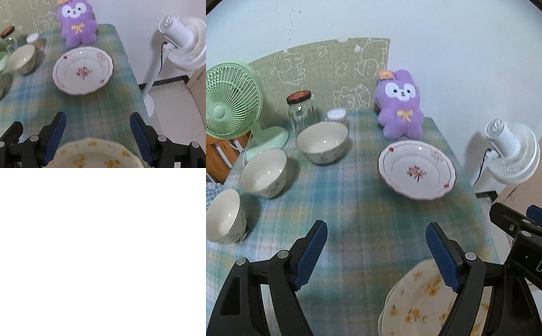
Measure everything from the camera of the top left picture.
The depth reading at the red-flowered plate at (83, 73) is 35.7 cm.
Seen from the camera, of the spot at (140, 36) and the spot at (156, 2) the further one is the spot at (140, 36).
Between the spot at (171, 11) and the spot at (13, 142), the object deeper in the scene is the spot at (171, 11).
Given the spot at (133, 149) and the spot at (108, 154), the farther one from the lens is the spot at (133, 149).
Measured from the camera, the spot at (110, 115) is 28.6 cm away.
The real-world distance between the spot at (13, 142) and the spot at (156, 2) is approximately 68.5 cm.
